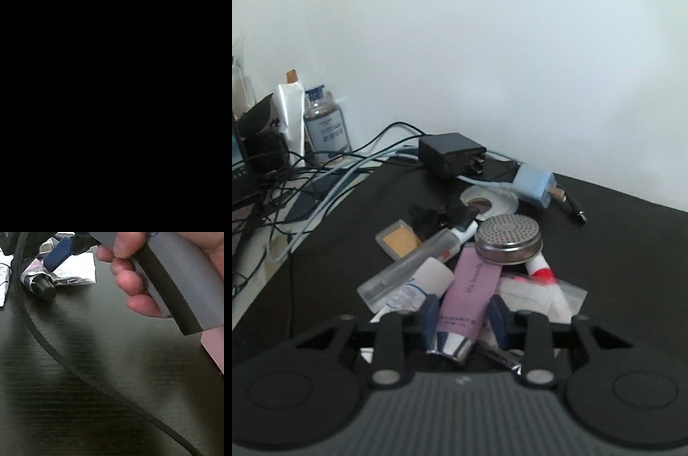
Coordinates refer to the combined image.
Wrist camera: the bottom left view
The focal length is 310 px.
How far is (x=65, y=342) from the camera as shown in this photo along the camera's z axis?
0.254 meters

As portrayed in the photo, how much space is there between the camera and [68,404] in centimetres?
19.8

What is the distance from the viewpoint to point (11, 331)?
25.0cm

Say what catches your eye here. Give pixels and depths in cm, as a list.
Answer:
- black desk (26, 393): 19.6 cm

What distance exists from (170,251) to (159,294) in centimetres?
2.8

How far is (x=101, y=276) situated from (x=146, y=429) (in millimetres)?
237

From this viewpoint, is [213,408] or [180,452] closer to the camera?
[180,452]

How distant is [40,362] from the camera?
0.743ft

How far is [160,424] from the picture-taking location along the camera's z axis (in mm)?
201

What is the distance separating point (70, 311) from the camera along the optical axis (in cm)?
29.9

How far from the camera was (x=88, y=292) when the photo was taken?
341mm

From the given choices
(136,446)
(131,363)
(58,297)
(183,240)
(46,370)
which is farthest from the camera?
(58,297)

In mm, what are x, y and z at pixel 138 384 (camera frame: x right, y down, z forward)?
(20, 29, 233)

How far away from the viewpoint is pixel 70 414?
0.626 feet

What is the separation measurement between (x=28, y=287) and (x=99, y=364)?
120 millimetres

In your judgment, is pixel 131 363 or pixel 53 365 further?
pixel 131 363

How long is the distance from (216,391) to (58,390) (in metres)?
0.132

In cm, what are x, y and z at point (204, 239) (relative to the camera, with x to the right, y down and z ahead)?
(5.1, -5.5, 15.5)
